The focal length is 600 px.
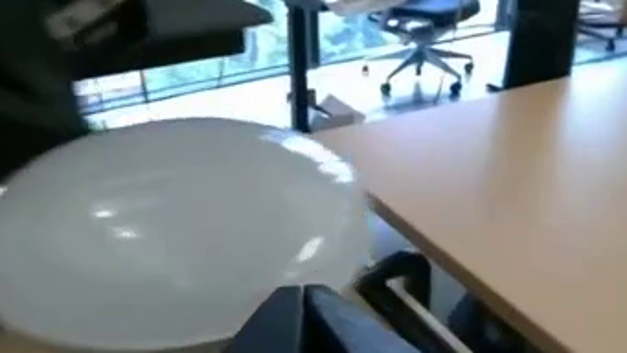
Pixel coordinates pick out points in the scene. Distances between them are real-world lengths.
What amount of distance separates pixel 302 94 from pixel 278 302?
2.495 meters

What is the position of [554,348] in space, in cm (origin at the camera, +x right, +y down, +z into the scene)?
(22.2, 16.1, 57.4)

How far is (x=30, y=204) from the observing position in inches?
5.50

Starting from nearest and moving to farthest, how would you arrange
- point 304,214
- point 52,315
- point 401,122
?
1. point 52,315
2. point 304,214
3. point 401,122

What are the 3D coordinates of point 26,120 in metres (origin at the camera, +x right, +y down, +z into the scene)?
(-0.091, -0.018, 0.180)

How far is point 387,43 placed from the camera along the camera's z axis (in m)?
3.374

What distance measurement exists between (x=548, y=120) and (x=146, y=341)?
1.027 m

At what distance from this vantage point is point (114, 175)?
0.149 meters

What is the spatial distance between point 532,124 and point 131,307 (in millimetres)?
998

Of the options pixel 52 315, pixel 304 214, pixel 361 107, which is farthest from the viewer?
pixel 361 107

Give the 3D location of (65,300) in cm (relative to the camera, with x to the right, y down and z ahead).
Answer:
(-5.3, 2.6, 12.1)

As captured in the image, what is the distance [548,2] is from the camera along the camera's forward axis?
1262mm

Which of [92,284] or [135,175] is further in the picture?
[135,175]

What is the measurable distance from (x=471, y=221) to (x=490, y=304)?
14.1 centimetres

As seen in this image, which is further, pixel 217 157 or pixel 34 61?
pixel 34 61

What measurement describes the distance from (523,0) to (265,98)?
184.5 cm

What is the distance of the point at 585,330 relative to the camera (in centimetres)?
58.3

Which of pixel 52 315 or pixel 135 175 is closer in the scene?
pixel 52 315

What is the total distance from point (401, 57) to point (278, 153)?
10.632 feet

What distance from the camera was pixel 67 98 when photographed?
0.628 ft

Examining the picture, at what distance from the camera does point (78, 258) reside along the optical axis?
5.13 inches

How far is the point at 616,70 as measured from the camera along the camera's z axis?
1.270m

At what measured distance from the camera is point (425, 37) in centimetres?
321.1
